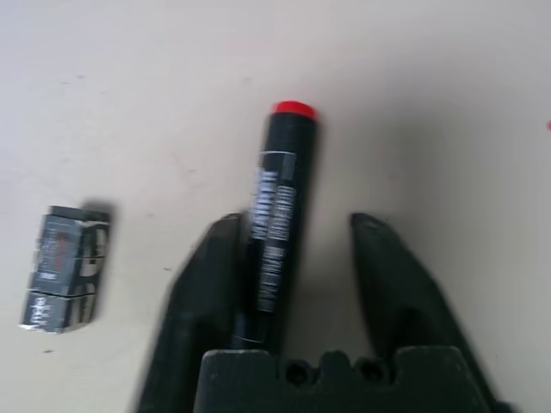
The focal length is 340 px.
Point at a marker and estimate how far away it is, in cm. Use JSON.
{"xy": [276, 214], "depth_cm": 11.8}
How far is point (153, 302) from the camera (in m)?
0.126
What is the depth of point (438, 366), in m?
0.060
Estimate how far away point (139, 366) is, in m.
0.123
